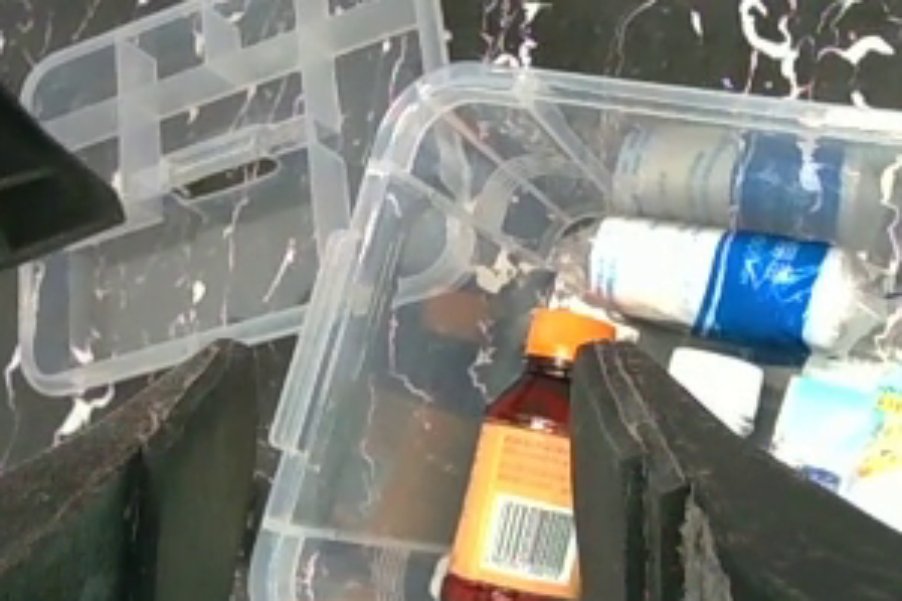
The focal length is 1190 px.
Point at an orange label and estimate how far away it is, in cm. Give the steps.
Location: (517, 517)
Opposite edges: (512, 587), (543, 433)
Span in the image = √((543 − 512)² + (587 − 433)²) = 157 px
Physical span ≈ 4.7 cm
Distance = focal length × physical span ÷ span in the image = 1190 × 4.7 ÷ 157 = 35.6 cm
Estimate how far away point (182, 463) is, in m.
0.11
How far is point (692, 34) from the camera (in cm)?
43.4
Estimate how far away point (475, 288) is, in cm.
38.5
